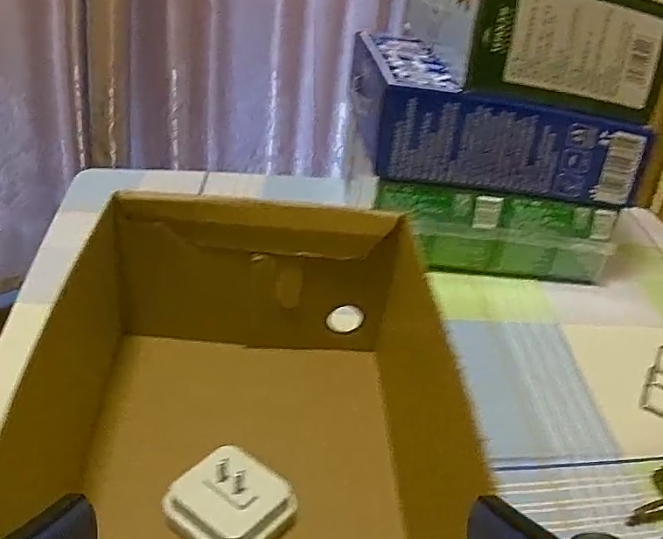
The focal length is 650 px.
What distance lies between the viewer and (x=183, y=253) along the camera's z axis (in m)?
0.476

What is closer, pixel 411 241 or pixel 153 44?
pixel 411 241

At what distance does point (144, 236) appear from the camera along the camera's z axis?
1.531ft

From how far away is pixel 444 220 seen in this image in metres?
0.629

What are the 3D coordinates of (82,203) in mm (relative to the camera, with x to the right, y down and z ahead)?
(-276, -78, 694)

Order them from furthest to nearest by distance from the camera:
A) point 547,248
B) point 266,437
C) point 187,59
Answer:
point 187,59 → point 547,248 → point 266,437

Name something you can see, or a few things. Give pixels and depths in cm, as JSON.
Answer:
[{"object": "cardboard box", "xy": [440, 350], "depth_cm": 36.1}, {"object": "white plug adapter", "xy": [230, 518], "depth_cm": 34.7}]

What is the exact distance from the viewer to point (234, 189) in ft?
2.512

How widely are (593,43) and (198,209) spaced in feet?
1.252

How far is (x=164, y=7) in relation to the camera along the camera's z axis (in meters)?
1.405

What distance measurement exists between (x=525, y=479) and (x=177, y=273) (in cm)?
30.0

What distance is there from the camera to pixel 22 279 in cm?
170.8

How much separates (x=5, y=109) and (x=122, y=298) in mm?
1266

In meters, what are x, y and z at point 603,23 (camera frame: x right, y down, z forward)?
(0.248, -0.228, 0.531)

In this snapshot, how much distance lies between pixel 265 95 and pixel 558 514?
134.2cm

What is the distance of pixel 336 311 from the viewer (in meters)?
0.516

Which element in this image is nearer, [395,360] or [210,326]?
[395,360]

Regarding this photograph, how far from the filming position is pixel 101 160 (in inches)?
60.67
